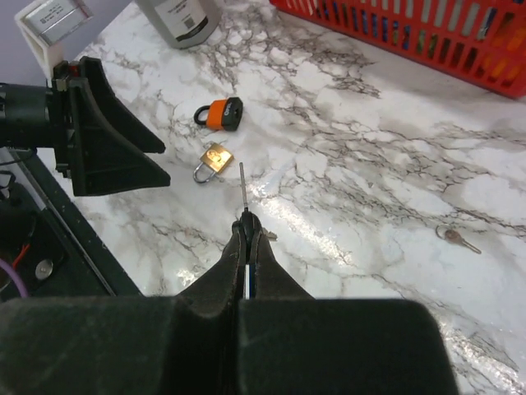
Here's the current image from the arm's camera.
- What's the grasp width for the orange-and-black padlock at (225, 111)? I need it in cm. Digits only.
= 4.0
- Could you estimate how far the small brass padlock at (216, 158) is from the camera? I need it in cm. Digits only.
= 42.6
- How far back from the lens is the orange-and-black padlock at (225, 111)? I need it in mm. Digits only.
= 433
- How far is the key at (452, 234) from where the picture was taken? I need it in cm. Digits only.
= 32.0
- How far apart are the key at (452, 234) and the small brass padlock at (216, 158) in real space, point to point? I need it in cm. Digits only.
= 28.7
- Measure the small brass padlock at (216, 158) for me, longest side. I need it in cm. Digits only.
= 5.9
